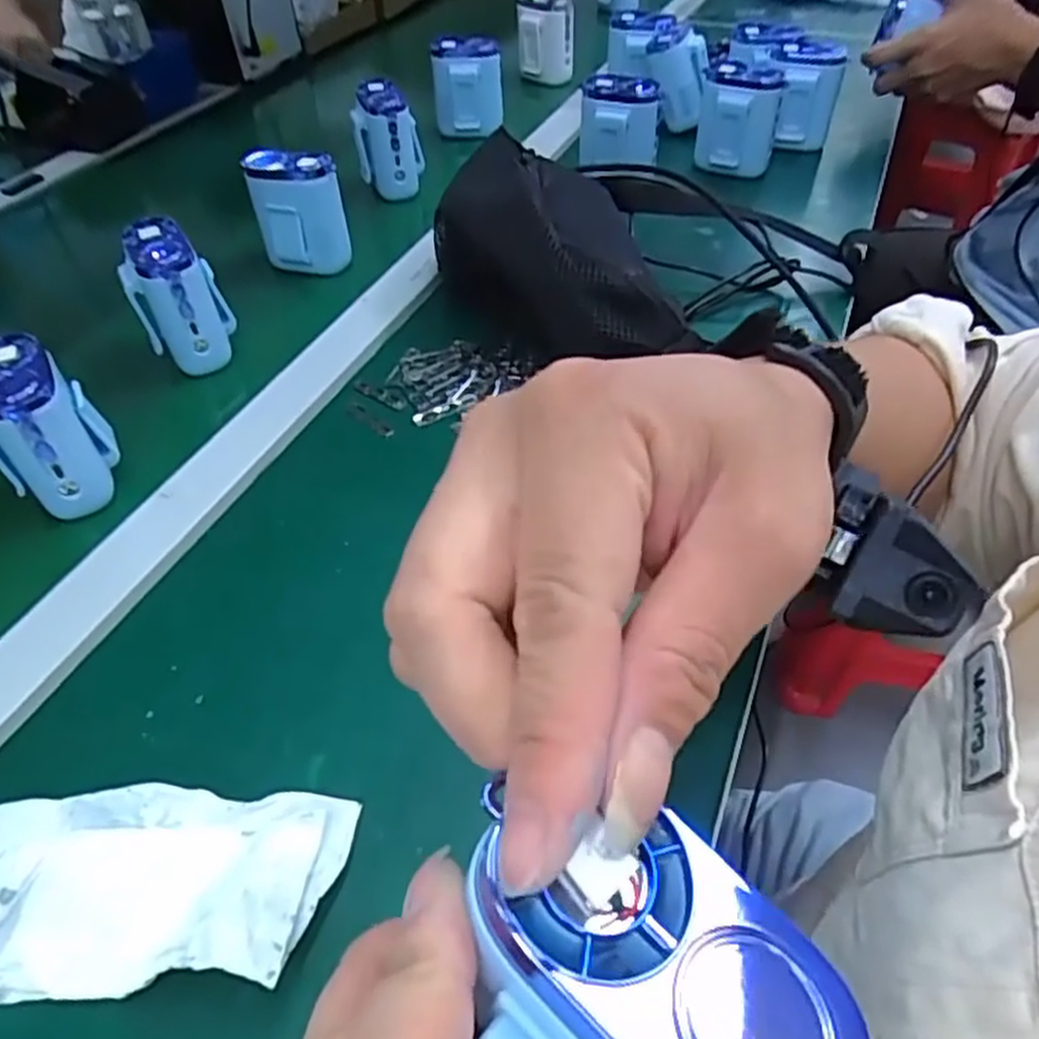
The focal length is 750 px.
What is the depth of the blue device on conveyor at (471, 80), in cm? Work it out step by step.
Opposite edges: (467, 36), (467, 138)
Physical size ≈ 10.4 cm
Size in the image = 138 - 36 = 102 px
Depth = focal length × physical size / size in the image = 750 × 10.4 / 102 = 76.5 cm
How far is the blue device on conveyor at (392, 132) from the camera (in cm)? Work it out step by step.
Opposite edges: (375, 77), (399, 201)
Physical size ≈ 11.4 cm
Size in the image = √((399 - 375)² + (201 - 77)²) = 126 px
Depth = focal length × physical size / size in the image = 750 × 11.4 / 126 = 67.9 cm
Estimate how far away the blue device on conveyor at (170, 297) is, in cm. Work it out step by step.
Opposite edges: (137, 221), (213, 372)
Physical size ≈ 11.4 cm
Size in the image = √((213 - 137)² + (372 - 221)²) = 169 px
Depth = focal length × physical size / size in the image = 750 × 11.4 / 169 = 50.6 cm
